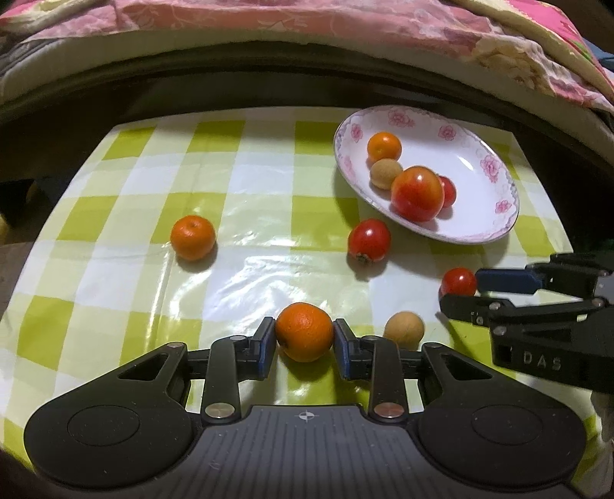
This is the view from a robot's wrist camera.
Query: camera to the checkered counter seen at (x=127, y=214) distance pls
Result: Around 22.1 centimeters.
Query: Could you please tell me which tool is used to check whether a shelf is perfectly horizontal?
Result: A spirit level
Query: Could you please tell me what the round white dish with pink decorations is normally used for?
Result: Serving or holding food
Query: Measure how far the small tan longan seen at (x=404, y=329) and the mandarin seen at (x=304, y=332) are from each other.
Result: Just about 6.7 centimeters.
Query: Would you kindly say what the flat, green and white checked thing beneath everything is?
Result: It is a checked table covering.
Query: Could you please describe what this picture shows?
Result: Small round items in orange, red and tan lie on a green and white checked surface and on a patterned plate, with black mechanical parts in the foreground.
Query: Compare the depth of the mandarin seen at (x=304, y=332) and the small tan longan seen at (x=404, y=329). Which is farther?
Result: My answer is the small tan longan.
